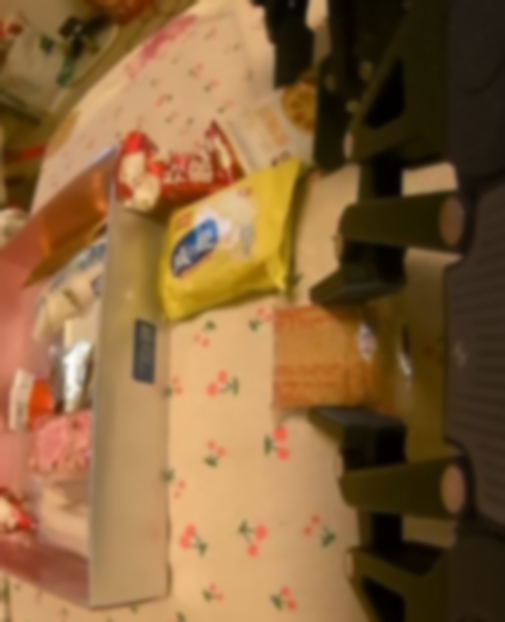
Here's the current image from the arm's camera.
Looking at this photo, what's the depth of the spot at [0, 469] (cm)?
around 31.4 centimetres

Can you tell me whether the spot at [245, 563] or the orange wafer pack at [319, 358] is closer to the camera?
the orange wafer pack at [319, 358]

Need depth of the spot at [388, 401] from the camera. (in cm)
around 14.3 centimetres

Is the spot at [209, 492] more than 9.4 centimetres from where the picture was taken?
yep

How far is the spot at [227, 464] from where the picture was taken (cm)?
around 19.7 centimetres

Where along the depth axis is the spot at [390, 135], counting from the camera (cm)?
around 7.6 centimetres

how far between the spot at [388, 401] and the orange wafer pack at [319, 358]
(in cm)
around 2.7 centimetres

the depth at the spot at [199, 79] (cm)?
around 30.2 centimetres

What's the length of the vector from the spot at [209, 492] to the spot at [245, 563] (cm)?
around 3.8 centimetres

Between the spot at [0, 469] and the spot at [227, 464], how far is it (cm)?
around 23.4 centimetres

